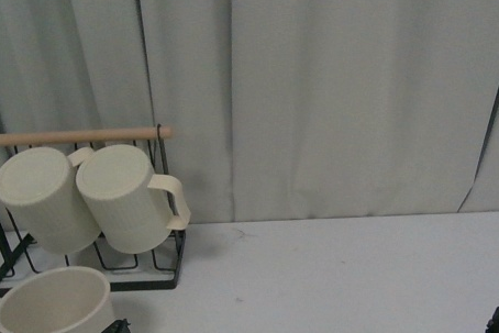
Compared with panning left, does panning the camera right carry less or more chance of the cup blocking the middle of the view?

less

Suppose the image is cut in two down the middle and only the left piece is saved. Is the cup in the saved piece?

yes

